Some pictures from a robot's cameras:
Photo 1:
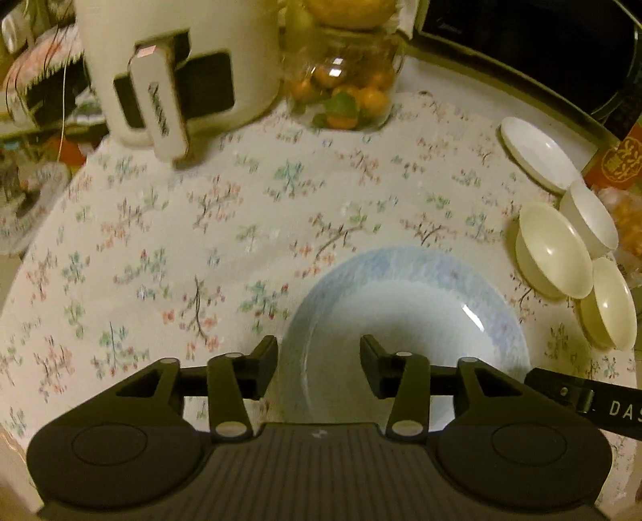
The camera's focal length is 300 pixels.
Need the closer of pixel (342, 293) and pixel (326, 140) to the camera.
Pixel (342, 293).
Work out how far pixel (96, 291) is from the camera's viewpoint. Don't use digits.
Eight inches.
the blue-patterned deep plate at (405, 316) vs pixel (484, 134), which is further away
Pixel (484, 134).
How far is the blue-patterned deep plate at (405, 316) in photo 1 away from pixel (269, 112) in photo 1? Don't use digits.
Twelve inches.
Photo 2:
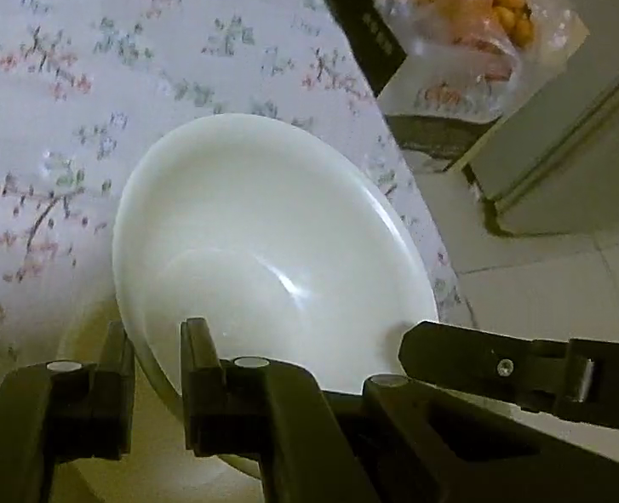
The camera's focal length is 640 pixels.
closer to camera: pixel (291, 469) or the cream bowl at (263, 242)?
Pixel (291, 469).
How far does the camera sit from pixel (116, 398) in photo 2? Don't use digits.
Four inches.
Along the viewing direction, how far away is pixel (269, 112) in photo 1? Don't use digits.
Thirteen inches.
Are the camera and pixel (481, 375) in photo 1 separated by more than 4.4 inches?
No.
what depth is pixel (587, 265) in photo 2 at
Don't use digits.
Forty-three inches.
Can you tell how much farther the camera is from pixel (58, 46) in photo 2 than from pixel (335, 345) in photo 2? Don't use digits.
Five inches.
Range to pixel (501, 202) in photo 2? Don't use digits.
Thirty-seven inches.
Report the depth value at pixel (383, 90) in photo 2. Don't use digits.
Twenty-nine inches.
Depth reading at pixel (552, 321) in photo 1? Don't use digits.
Nine inches.
